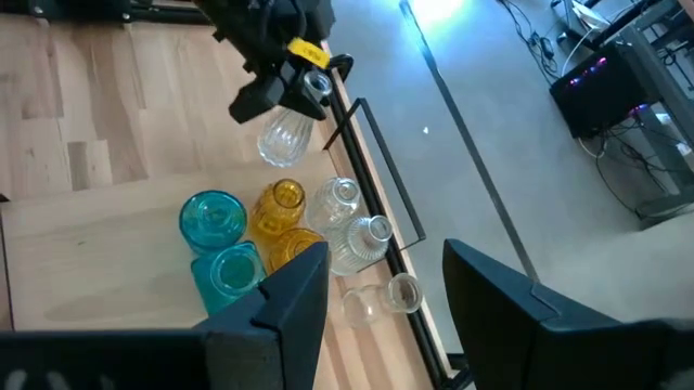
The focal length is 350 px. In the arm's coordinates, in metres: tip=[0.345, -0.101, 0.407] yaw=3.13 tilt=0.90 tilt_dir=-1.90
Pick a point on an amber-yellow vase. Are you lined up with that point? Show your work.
Amber-yellow vase: at (278, 209)
Spot straight below the gripper: (246, 346)
Offset right in the image ≈ 0.001 m
Offset up in the image ≈ 0.132 m
Image right, in the arm's axes = (cos(yaw), sin(yaw)) = (cos(3.13), sin(3.13)) = (-1.000, 0.012)
Image up, in the arm's axes = (-sin(yaw), cos(yaw)) = (-0.012, -1.000)
Move = offset right · image right + offset up · image up = 0.001 · (-1.000, 0.012) + 0.132 · (-0.012, -1.000) = (-0.003, -0.132) m
New position = tip + move = (0.345, -0.101) + (-0.003, -0.132) = (0.342, -0.233) m
Length of the move = √((-0.003)² + (-0.132)²) = 0.132 m
Lined up (within 0.02 m)? 0.132 ≥ 0.02, so no
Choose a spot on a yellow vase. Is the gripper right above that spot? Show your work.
Yellow vase: at (297, 238)
Spot straight below the gripper: (246, 346)
Offset right in the image ≈ 0.028 m
Offset up in the image ≈ 0.102 m
Image right, in the arm's axes = (cos(yaw), sin(yaw)) = (cos(3.13), sin(3.13)) = (-1.000, 0.012)
Image up, in the arm's axes = (-sin(yaw), cos(yaw)) = (-0.012, -1.000)
Move = offset right · image right + offset up · image up = 0.028 · (-1.000, 0.012) + 0.102 · (-0.012, -1.000) = (-0.029, -0.102) m
New position = tip + move = (0.345, -0.101) + (-0.029, -0.102) = (0.316, -0.203) m
Length of the move = √((-0.029)² + (-0.102)²) = 0.106 m
Lined up (within 0.02 m)? 0.106 ≥ 0.02, so no
